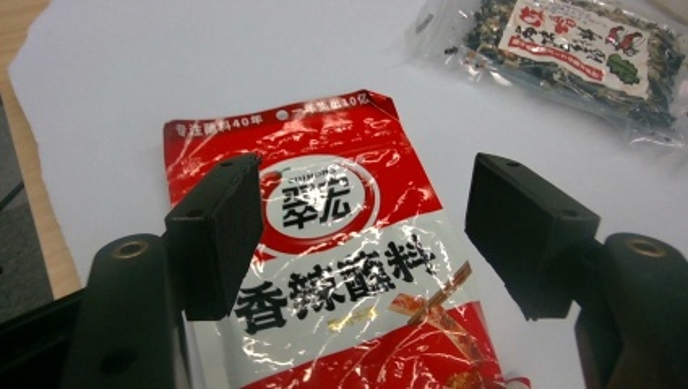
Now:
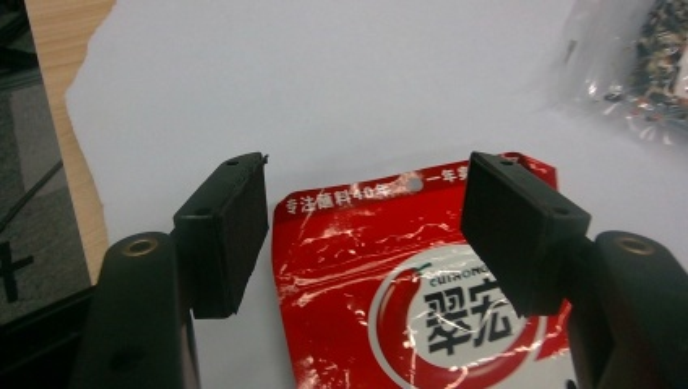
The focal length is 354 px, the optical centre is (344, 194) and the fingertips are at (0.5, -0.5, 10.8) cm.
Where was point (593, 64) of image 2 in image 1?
[440, 28]
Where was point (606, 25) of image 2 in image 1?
[454, 0]
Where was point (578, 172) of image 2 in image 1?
[422, 107]
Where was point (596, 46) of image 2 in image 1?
[444, 16]
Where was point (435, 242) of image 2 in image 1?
[294, 154]
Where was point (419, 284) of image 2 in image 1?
[279, 182]
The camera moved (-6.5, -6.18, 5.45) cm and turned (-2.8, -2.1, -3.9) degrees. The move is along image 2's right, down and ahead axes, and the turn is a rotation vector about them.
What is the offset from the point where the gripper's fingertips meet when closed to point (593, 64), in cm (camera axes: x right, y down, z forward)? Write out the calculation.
In image 1: (440, 28)
Lens distortion: small
With the camera's turn undone = (440, 28) rotated by (2.8, 2.1, 3.9) degrees = (469, 12)
Shift in x = 469 - 593 = -124 px
Pixels from centre = 469 - 344 = 125 px
Depth = (focal length * move right - pixels from centre * move ahead) / shift = (354 * (-6.5) - 125 * 5.45) / (-124) = (-2301 - 681.25) / (-124) = -2982.25 / (-124) = 24.1 cm
Right of the camera ~ 17.2 cm
Down from the camera ~ -9.0 cm
Offset = (right, down, depth) - fingertips = (17.2, -9.0, 24.1) - (0.5, -0.5, 10.8) = (16.7, -8.5, 13.3) cm
Between the fingers? no
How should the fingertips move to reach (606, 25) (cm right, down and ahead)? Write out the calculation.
In image 1: (454, 0)
Lens distortion: small
With the camera's turn undone = (454, 0) rotated by (2.8, 2.1, 3.9) degrees = (486, -17)
Shift in x = 486 - 606 = -120 px
Pixels from centre = 486 - 344 = 142 px
Depth = (focal length * move right - pixels from centre * move ahead) / shift = (354 * (-6.5) - 142 * 5.45) / (-120) = (-2301 - 773.9) / (-120) = -3074.9 / (-120) = 25.6 cm
Right of the camera ~ 19.2 cm
Down from the camera ~ -12.5 cm
Offset = (right, down, depth) - fingertips = (19.2, -12.5, 25.6) - (0.5, -0.5, 10.8) = (18.7, -12.0, 14.8) cm
Between the fingers? no
